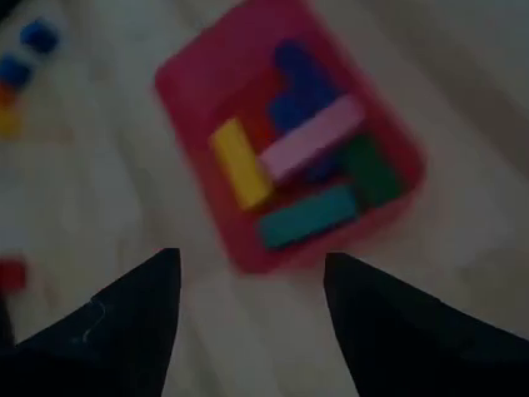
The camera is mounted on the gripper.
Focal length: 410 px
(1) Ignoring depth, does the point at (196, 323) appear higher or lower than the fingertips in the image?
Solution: Lower.
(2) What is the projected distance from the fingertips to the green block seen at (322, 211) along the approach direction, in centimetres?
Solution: 16.3 centimetres.
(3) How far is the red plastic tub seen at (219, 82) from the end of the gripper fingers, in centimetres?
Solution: 26.1 centimetres.
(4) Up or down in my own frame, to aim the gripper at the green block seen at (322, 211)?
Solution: Down.
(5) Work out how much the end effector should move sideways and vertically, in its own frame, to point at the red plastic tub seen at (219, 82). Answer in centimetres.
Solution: 1.1 centimetres to the left, 2.4 centimetres up.
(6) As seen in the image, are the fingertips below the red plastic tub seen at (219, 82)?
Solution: Yes.
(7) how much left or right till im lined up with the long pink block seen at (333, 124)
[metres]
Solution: 0.067 metres to the right.
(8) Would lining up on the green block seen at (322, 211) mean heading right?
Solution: Yes.
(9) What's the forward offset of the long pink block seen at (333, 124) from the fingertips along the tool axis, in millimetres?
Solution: 182 millimetres.
